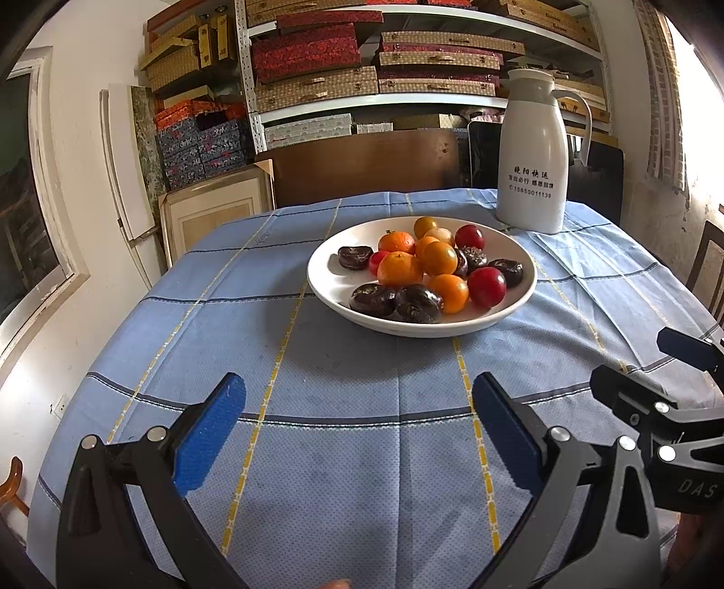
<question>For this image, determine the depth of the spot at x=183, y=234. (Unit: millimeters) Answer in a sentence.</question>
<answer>In this image, the depth of the spot at x=183, y=234 is roughly 1153 mm.</answer>
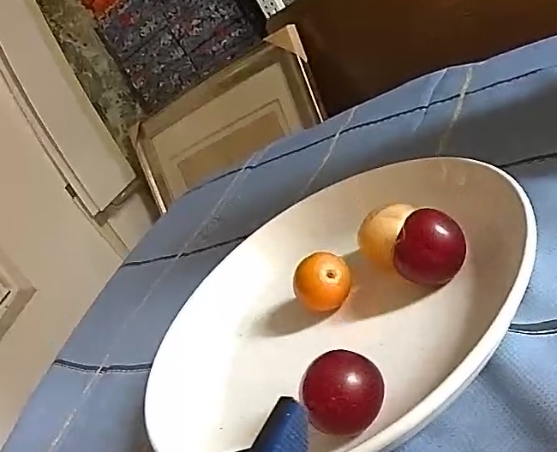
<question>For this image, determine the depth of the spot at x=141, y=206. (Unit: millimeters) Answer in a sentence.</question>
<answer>In this image, the depth of the spot at x=141, y=206 is roughly 1658 mm.</answer>
